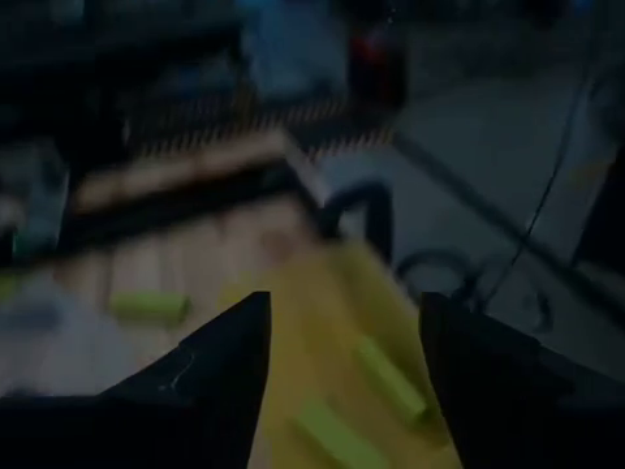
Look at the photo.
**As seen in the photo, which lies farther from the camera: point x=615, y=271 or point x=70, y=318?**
point x=615, y=271

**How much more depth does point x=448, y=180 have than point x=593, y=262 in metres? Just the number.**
0.52

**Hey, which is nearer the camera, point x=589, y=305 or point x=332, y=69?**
point x=589, y=305

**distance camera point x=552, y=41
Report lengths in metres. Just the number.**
3.38

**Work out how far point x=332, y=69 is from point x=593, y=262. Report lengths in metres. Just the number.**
2.40

